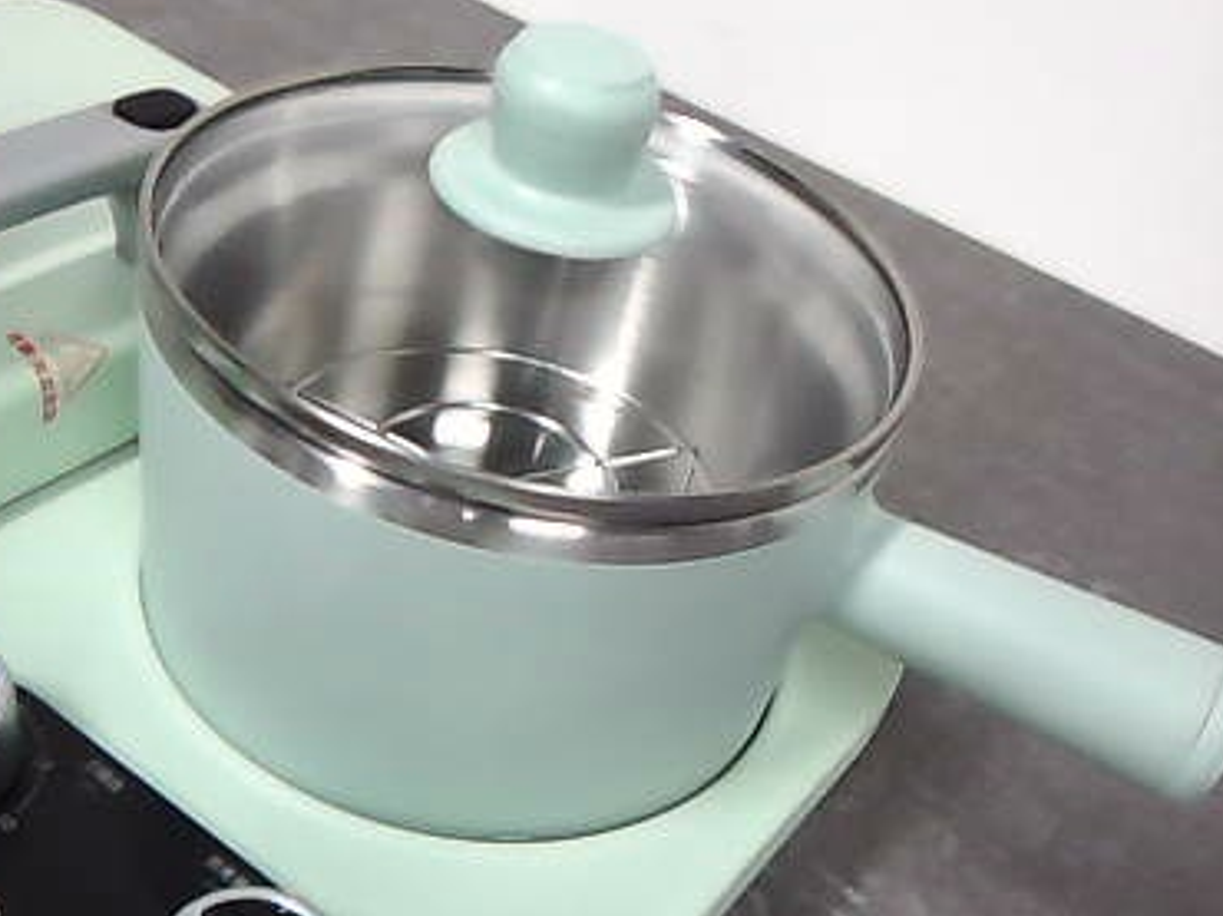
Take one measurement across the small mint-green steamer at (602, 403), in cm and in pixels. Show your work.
True size ≈ 17.3 cm
Edge pixels: (233, 743), (822, 202)
Size in the image = sqrt((822 - 233)^2 + (743 - 202)^2) = 800 px
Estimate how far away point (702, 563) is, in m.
0.261
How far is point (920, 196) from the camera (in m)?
0.673
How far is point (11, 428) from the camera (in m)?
0.338
